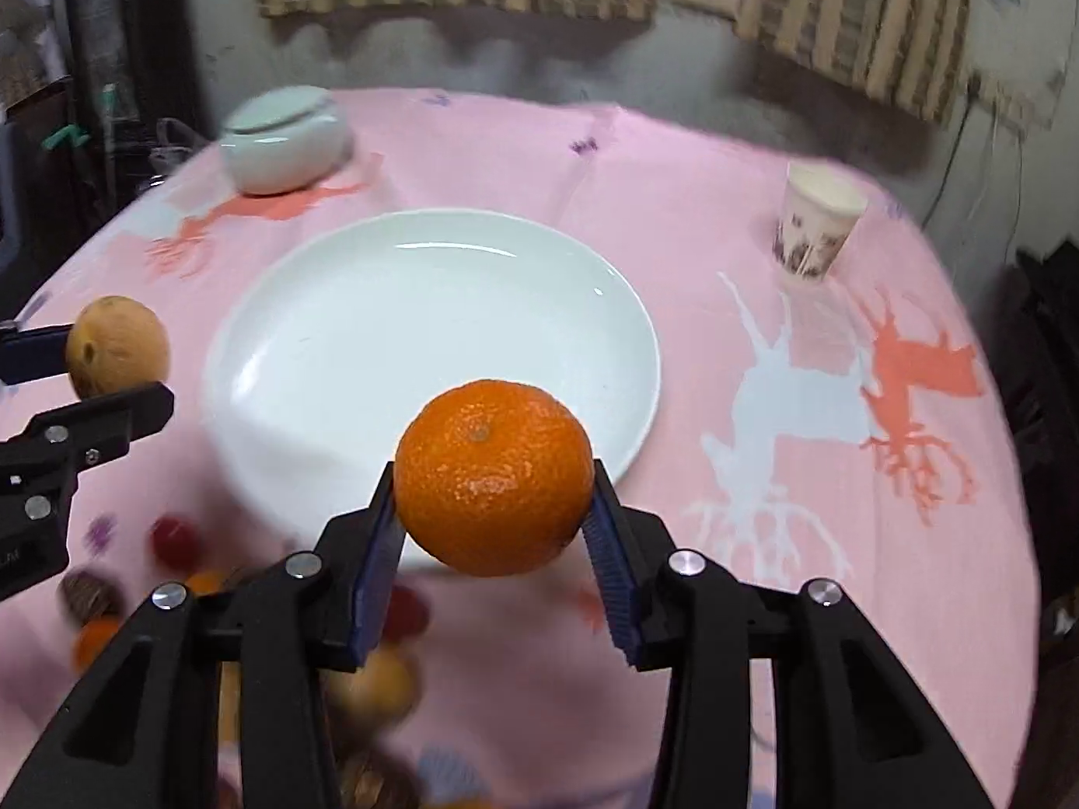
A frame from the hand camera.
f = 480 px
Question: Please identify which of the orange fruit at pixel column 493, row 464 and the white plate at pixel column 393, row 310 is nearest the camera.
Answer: The orange fruit, it seems.

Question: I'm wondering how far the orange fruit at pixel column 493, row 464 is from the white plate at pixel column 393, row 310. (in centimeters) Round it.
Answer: 23 centimeters or so.

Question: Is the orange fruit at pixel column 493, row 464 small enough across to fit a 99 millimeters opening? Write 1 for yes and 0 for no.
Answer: 1

